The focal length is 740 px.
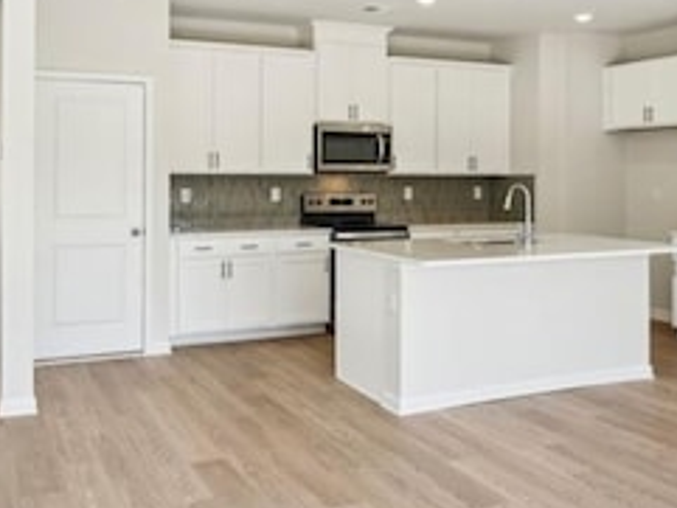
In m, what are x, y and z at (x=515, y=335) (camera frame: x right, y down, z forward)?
(1.04, 0.46, 4.72)

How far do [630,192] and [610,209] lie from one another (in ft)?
0.87

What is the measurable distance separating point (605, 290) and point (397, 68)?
2790 millimetres

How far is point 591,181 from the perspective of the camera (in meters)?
7.25

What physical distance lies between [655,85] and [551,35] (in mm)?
1027

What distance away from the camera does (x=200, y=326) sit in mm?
5791

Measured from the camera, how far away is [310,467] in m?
3.54

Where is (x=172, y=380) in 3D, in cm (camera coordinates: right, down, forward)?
(-112, 81, 488)

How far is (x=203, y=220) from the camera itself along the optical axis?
20.8 feet

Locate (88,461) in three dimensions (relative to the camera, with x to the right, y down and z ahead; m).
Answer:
(-1.20, 0.96, 3.48)

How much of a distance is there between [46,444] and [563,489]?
242 centimetres

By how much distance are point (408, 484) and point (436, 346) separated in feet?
3.79

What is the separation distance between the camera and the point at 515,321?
471 centimetres

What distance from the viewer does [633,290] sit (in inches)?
204

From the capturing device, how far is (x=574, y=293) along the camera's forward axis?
16.2ft

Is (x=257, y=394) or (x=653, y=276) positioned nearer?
(x=257, y=394)

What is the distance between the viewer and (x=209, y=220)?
20.8ft

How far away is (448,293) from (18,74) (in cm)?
276

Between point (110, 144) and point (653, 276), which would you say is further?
point (653, 276)

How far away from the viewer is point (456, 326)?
4.49m

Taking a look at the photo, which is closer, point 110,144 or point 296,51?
point 110,144
